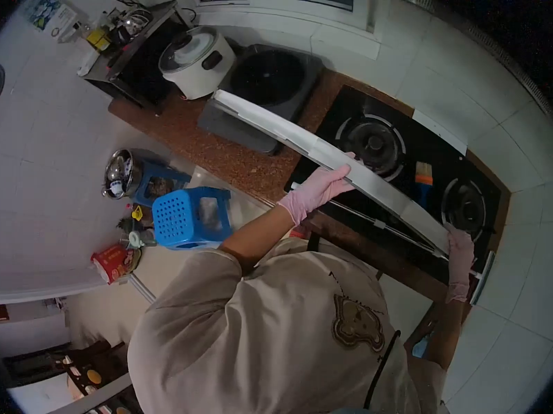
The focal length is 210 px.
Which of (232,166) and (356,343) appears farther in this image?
(232,166)

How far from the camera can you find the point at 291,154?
2.062 ft

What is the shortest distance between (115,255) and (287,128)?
5.036 ft

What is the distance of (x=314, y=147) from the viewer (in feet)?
1.61

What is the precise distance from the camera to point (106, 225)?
4.079ft

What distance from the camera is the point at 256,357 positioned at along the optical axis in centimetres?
15.2

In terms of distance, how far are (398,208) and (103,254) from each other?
5.851ft

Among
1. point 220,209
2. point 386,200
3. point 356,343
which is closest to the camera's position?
point 356,343

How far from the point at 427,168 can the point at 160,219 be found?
4.053 ft

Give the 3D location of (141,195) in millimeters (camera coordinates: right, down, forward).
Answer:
(-902, -75, 1212)

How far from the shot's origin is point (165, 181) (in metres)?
1.45

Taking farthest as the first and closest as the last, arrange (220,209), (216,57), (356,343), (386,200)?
(220,209)
(216,57)
(386,200)
(356,343)

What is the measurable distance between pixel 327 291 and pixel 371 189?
0.30 metres

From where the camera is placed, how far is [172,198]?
104.0 cm

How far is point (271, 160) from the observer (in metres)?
0.64

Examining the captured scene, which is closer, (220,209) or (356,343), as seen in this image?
(356,343)

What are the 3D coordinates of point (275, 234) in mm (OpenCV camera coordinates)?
(-2, 56, 435)

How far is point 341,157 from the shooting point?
0.48 metres

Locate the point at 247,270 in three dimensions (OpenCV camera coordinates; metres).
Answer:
(-0.057, 0.128, 0.413)

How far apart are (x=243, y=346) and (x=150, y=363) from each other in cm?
8.5

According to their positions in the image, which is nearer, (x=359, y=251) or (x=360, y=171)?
(x=360, y=171)

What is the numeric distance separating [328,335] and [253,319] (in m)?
0.08

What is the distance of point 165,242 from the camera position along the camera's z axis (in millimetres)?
1060
